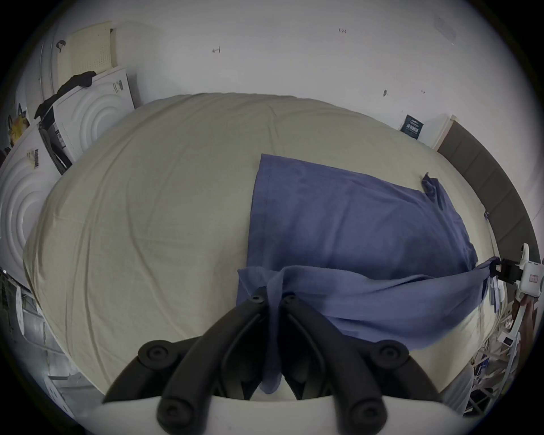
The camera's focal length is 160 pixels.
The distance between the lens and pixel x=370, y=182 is 29 cm.
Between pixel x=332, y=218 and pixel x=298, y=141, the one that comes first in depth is pixel x=332, y=218.
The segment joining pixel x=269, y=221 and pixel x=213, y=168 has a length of 15 cm.
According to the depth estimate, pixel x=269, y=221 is 22 cm from the camera.
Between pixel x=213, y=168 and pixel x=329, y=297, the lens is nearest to pixel x=329, y=297.
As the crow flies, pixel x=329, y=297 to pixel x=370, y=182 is 26 cm.
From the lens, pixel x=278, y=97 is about 63 cm away.
